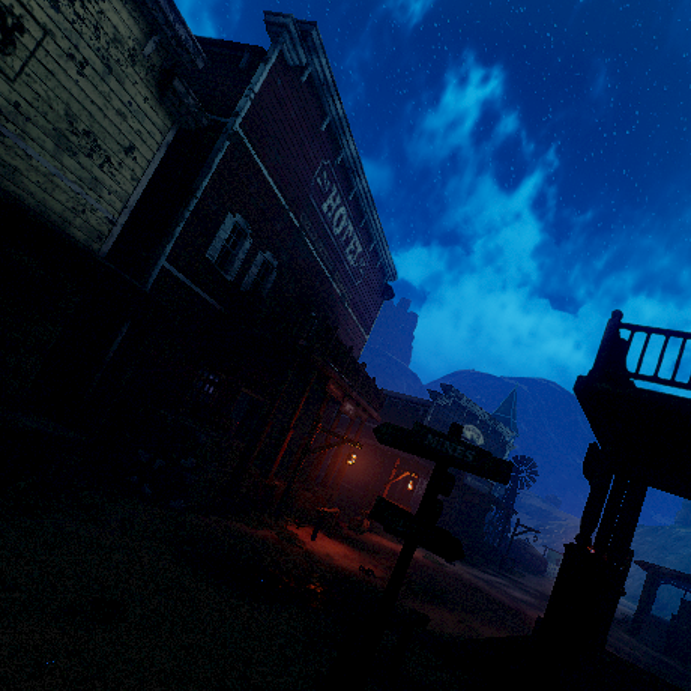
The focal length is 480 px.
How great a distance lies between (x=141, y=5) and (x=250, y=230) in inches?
234

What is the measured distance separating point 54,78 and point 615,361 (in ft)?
33.3

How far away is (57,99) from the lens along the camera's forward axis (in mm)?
8663

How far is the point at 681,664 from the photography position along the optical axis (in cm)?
1980

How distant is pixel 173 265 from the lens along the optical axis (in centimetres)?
1230

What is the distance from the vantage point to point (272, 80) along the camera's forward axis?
1346 centimetres

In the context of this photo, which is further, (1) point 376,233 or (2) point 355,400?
(1) point 376,233

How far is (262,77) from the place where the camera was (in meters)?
13.0

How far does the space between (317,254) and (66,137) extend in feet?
34.6

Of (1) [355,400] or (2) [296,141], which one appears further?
(1) [355,400]

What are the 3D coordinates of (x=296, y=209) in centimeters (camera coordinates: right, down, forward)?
(-159, -449, 1650)

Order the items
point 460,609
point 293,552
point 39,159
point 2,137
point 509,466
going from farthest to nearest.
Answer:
point 460,609 → point 293,552 → point 39,159 → point 2,137 → point 509,466

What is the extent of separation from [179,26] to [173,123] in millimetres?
1783

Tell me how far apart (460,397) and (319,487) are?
13432mm

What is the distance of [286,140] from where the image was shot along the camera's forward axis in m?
14.8

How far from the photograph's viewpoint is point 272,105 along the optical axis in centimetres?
1378

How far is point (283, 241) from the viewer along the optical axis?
16.4m

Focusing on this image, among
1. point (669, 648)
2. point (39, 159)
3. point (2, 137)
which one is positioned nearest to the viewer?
point (2, 137)

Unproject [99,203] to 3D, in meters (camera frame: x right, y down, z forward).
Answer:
(-4.76, -2.74, 9.90)

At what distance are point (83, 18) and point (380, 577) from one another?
1330 cm

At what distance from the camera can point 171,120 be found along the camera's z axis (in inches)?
427

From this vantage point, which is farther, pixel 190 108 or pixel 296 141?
pixel 296 141

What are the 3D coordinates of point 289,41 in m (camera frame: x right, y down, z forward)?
(-1.44, -7.96, 13.24)
